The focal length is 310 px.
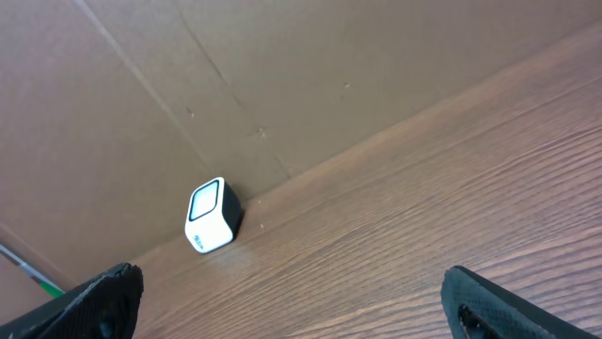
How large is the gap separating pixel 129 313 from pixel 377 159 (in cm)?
47.9

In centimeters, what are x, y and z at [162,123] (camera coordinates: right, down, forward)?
(-28.5, -9.3, 63.7)

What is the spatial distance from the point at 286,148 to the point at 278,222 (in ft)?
0.565

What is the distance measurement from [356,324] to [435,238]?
12.1cm

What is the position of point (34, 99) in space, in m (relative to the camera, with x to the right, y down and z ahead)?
(-0.555, -0.145, 0.635)

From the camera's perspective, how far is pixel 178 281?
56.3 centimetres

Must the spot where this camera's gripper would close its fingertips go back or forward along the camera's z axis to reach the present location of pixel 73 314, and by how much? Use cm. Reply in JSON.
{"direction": "back", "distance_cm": 3.0}

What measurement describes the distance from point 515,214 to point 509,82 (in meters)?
0.305

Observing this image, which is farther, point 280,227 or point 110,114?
point 110,114

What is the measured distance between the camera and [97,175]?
713mm

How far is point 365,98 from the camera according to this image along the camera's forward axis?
579mm

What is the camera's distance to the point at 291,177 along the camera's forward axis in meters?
0.669

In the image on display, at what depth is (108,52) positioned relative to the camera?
1.888ft

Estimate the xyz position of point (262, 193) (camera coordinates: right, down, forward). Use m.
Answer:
(-0.079, 0.056, 0.681)

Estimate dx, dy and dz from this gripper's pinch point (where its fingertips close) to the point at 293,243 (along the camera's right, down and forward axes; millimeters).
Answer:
(-6, 78, 362)

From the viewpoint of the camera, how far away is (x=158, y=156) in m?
0.674

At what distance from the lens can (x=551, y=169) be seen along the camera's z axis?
12.25 inches

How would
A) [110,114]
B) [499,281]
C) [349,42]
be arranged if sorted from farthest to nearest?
[110,114], [349,42], [499,281]

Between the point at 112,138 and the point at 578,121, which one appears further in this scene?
the point at 112,138

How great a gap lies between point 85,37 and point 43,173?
37.2 centimetres

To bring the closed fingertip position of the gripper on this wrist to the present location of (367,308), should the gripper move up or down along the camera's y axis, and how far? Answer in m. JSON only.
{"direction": "down", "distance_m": 0.103}

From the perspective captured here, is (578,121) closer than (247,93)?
Yes

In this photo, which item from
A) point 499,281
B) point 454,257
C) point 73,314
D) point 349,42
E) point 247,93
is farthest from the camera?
point 247,93

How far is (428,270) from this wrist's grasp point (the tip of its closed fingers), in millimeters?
245

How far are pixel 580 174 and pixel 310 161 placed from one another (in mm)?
434

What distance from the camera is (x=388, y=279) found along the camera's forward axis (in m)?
0.312

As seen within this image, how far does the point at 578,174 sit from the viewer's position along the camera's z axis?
0.953ft
